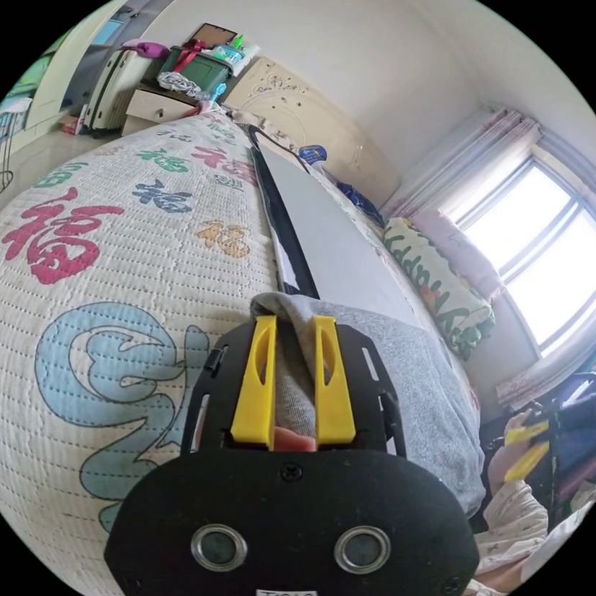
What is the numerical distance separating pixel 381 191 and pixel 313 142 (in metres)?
1.292

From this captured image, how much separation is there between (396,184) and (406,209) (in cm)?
62.1

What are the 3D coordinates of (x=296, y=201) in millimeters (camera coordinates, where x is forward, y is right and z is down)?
(624, -5, -313)

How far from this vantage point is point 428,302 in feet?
4.504

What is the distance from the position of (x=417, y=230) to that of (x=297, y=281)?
186.7 cm

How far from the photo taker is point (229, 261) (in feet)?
0.879

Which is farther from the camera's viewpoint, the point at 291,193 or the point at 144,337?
the point at 291,193

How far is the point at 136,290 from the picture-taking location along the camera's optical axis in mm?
161

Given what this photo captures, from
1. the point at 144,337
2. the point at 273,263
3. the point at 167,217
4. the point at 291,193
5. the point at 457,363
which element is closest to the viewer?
the point at 144,337

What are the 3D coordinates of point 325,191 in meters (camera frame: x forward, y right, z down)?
(1.311, 0.190, -0.743)

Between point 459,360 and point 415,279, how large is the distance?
0.756m

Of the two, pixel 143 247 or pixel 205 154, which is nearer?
pixel 143 247

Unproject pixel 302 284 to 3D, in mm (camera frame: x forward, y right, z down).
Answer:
(328, 7, -21)

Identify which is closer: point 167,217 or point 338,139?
point 167,217

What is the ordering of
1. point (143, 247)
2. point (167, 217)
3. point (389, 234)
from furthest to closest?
point (389, 234) → point (167, 217) → point (143, 247)

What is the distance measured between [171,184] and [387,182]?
10.542 feet

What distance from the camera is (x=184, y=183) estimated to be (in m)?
0.330

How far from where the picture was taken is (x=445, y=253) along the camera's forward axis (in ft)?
4.751

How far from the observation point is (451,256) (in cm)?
140.2

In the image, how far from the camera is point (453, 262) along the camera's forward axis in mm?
1375

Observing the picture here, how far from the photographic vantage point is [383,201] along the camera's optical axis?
285.4 centimetres

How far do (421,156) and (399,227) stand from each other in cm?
189.2

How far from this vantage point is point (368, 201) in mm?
2554
